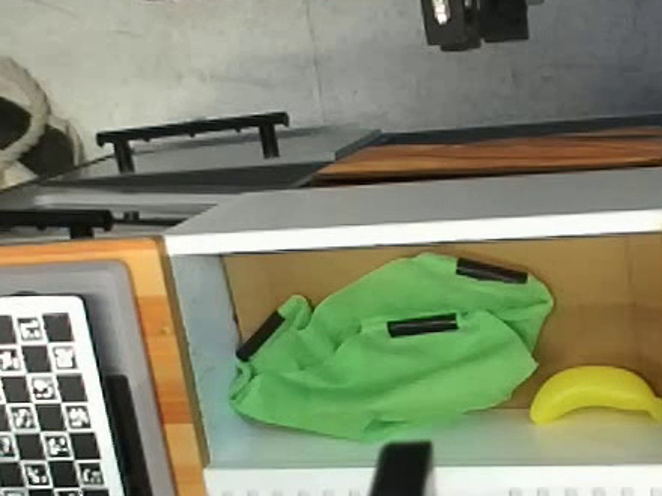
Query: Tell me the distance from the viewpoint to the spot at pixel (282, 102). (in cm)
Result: 134.6 centimeters
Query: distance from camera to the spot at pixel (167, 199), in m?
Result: 1.018 meters
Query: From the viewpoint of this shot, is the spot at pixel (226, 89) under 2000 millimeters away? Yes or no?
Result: Yes
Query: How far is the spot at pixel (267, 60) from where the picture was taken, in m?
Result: 1.341 meters
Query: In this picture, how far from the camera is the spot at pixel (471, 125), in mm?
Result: 1255 millimeters
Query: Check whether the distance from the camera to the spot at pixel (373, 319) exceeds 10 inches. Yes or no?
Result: Yes
